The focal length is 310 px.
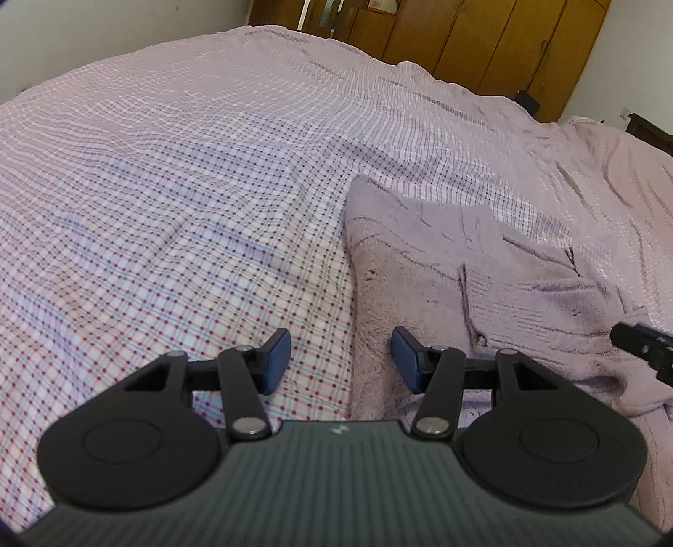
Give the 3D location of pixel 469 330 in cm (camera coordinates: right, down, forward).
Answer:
(7.7, 4.0, 17.3)

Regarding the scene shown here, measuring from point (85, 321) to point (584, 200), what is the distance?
86.3 cm

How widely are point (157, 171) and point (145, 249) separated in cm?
8.2

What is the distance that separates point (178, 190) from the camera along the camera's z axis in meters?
0.20

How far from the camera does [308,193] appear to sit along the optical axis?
239 millimetres

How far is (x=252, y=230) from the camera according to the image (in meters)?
0.20

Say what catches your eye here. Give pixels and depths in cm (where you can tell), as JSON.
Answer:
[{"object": "checked bedsheet", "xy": [168, 210], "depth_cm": 18.8}, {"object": "fuzzy lilac garment", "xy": [483, 269]}, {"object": "pink blanket", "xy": [609, 168]}]

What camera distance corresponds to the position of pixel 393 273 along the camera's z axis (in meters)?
0.18

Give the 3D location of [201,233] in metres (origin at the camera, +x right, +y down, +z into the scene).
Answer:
(-0.090, -0.020, 0.185)

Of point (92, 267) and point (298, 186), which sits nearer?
point (92, 267)

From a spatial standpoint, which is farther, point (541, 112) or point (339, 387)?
point (541, 112)

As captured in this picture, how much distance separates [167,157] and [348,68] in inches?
26.20

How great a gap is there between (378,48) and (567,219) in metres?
2.43

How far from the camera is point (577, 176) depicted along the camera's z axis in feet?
2.16

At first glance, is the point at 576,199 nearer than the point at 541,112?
Yes

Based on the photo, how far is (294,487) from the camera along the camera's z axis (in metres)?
0.04

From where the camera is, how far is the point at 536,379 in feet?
0.25

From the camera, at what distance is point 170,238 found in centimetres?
17.4
